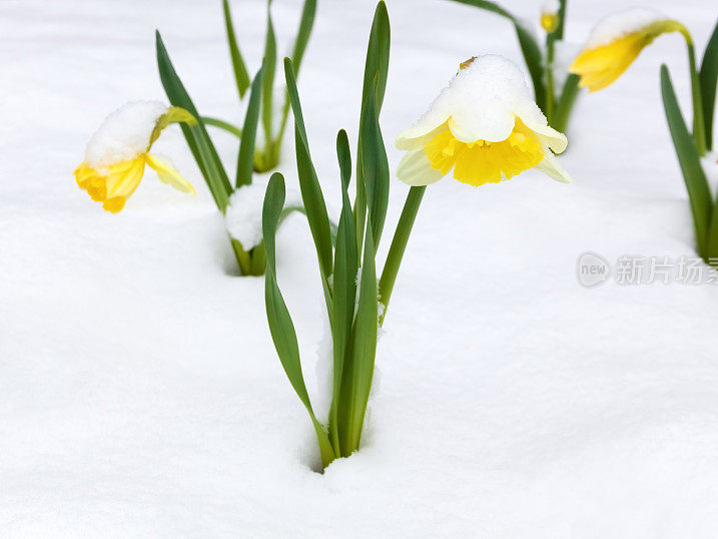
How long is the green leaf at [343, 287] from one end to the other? It measures roughly 13.2 cm.
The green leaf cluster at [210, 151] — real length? It's about 13.8 cm long.
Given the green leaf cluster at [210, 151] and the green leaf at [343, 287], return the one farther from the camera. The green leaf cluster, it's more distant.
